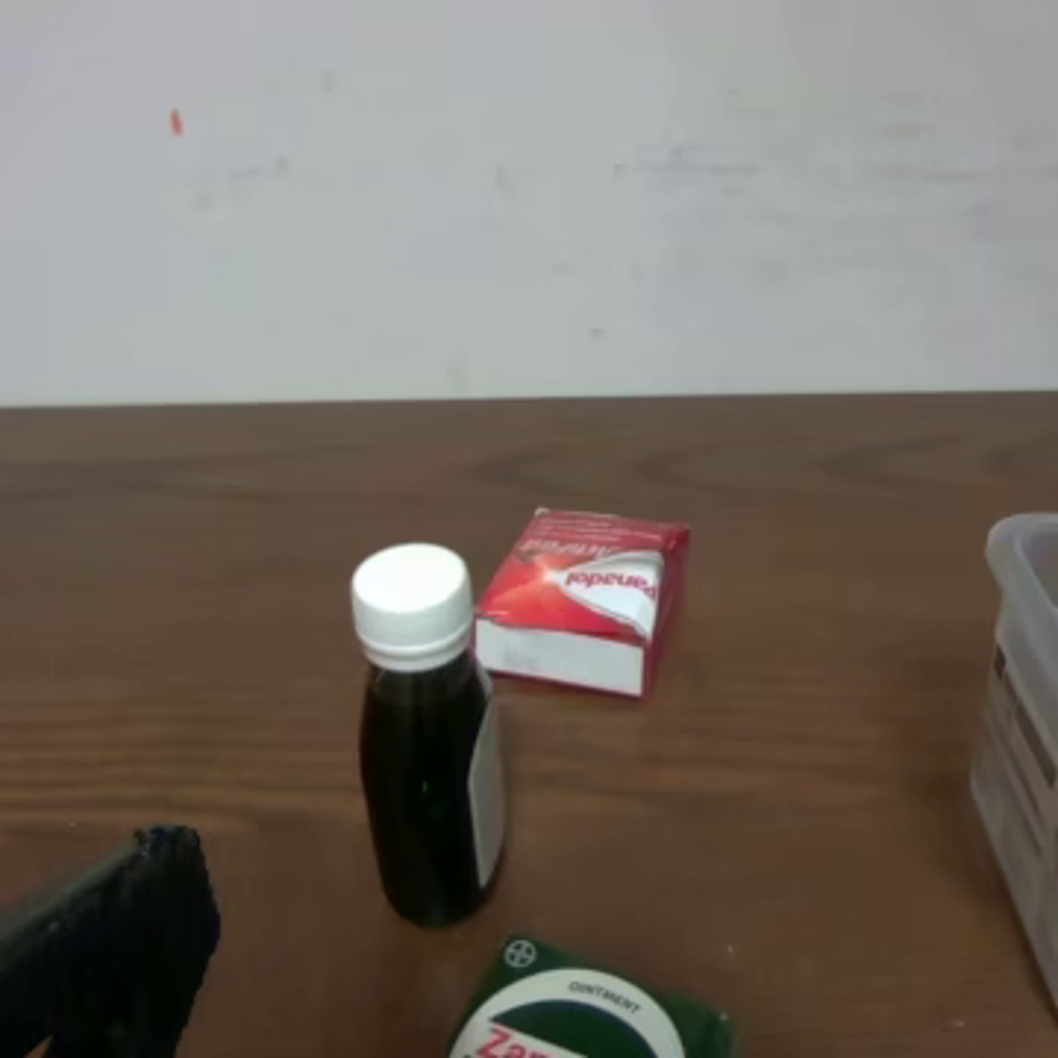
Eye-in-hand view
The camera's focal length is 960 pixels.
What's the minimum gripper opening that fits around the bottle (centimetres)?
3.7

